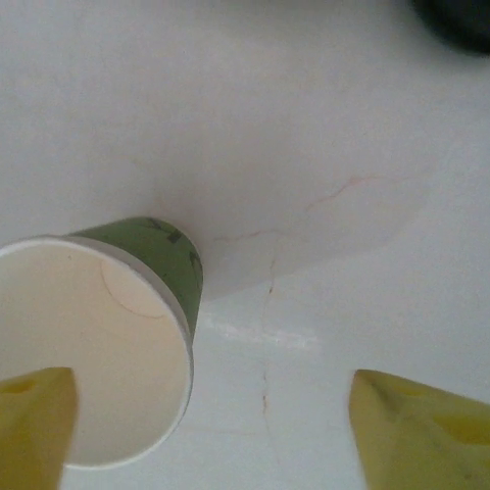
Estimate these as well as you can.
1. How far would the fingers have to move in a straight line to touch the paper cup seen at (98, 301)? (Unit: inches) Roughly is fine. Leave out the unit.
6
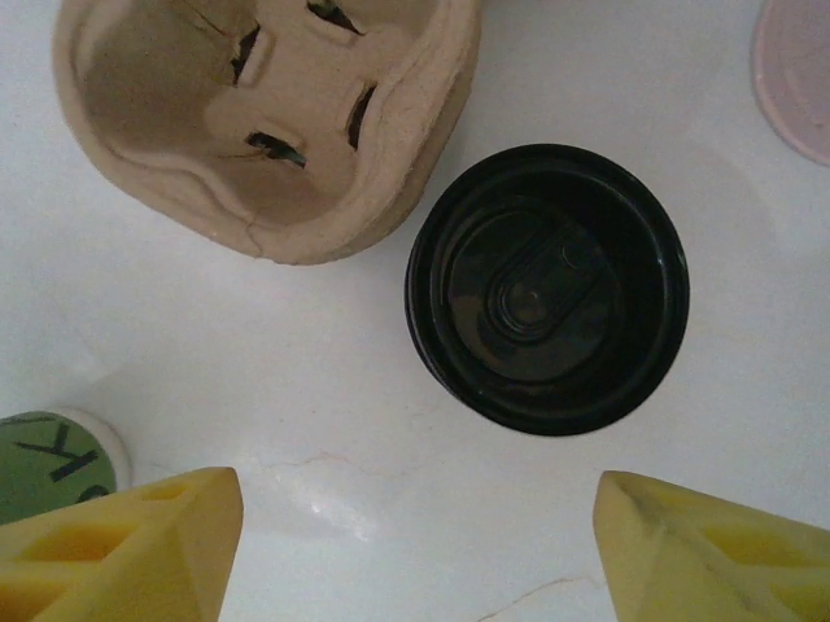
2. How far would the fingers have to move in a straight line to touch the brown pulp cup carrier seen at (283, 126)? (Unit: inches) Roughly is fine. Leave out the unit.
5
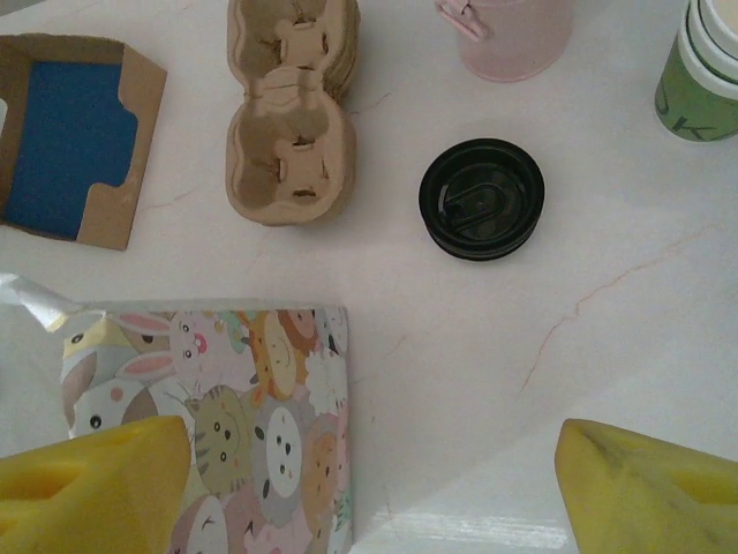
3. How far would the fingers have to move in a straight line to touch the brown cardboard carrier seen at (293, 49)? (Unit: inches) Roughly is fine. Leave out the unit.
16
